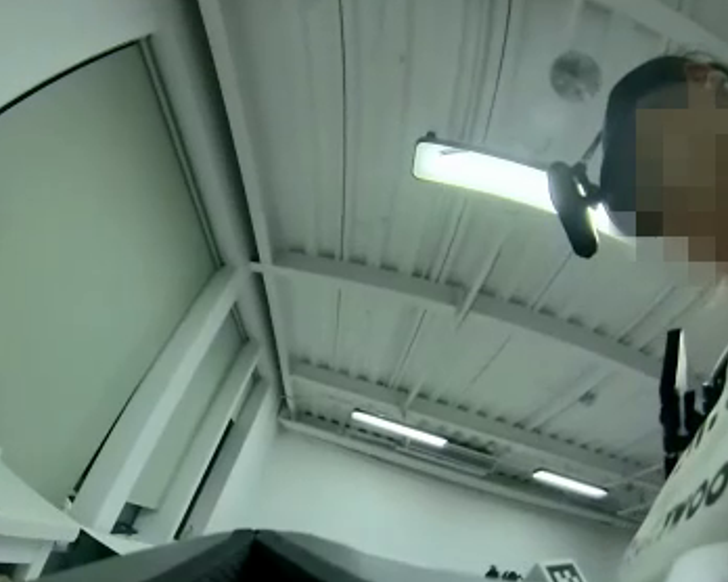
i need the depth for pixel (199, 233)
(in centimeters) 197.2 cm.
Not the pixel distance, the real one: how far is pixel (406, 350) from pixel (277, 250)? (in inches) 59.6 in.
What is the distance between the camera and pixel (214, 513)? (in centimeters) 237.4 cm.
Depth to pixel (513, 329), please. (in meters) 2.296 m.
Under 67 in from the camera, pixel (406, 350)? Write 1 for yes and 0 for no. 0
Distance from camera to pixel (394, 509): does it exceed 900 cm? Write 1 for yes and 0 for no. 0
